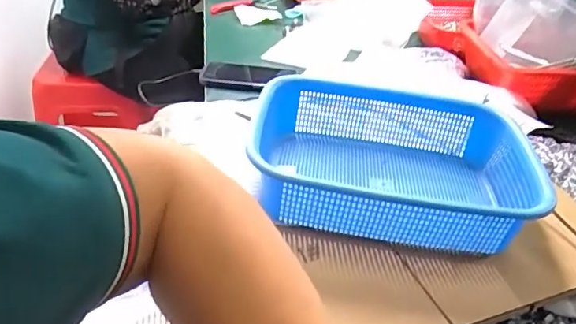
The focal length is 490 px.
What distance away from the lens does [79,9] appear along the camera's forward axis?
4.231 feet

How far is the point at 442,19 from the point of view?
1014 mm

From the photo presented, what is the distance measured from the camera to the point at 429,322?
39.9 cm

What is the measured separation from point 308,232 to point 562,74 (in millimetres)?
531

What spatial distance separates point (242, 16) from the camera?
43.33 inches

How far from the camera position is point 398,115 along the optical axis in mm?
587

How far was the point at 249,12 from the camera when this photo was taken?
1.101m

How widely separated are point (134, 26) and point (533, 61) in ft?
3.154

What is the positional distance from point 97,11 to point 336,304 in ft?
3.647

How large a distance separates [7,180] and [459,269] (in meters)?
0.387

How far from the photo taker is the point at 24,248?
0.648 ft

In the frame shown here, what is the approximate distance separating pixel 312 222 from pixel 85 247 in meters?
0.275

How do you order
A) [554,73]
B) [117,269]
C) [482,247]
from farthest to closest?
[554,73] > [482,247] > [117,269]

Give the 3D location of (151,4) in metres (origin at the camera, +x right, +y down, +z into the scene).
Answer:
(-0.330, -0.381, 1.206)

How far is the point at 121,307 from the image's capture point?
35.10 inches

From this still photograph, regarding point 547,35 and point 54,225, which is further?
point 547,35

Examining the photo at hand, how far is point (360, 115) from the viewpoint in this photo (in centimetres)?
59.4

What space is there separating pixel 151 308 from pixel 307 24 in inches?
24.22

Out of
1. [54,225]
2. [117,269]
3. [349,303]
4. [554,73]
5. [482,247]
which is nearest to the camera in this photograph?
[54,225]

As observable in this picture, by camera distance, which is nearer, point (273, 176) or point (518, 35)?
point (273, 176)

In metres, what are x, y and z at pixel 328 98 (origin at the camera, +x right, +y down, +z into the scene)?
(0.048, -0.075, 0.578)

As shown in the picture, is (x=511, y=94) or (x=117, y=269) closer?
(x=117, y=269)

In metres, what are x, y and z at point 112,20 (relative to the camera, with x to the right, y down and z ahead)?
(-0.441, -0.356, 1.252)
